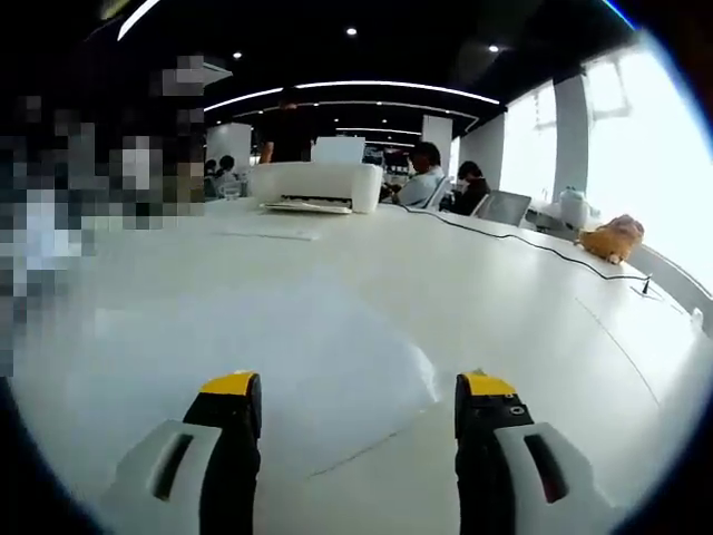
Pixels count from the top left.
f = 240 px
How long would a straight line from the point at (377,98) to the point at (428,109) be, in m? roughly 1.234 metres
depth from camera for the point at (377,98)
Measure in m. roughly 3.985 metres
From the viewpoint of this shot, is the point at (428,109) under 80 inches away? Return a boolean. false
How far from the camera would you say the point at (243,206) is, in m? roughly 0.753 metres
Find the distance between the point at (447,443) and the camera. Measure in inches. roughly 3.6 inches
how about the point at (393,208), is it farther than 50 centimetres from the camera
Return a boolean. true
